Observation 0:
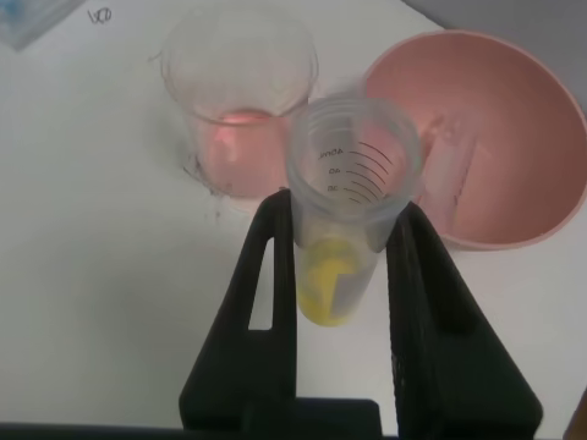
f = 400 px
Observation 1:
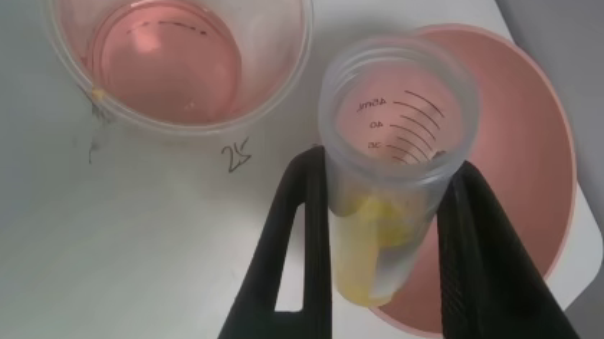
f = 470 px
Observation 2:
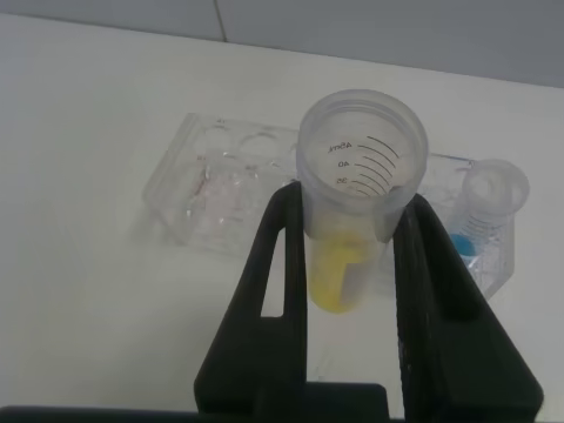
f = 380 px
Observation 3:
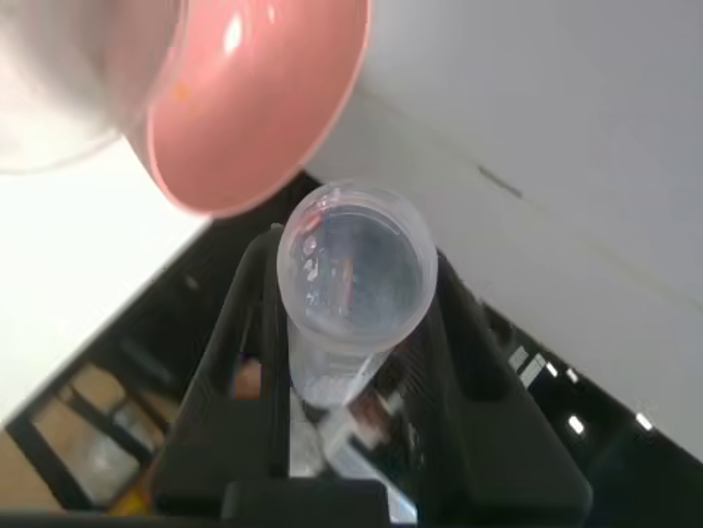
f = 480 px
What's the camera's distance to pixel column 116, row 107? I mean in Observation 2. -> 0.444 m
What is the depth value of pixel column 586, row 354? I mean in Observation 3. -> 0.578 m
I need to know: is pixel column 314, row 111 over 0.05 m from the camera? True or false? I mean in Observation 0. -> true
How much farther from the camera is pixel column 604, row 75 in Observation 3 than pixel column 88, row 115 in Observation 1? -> 0.042 m
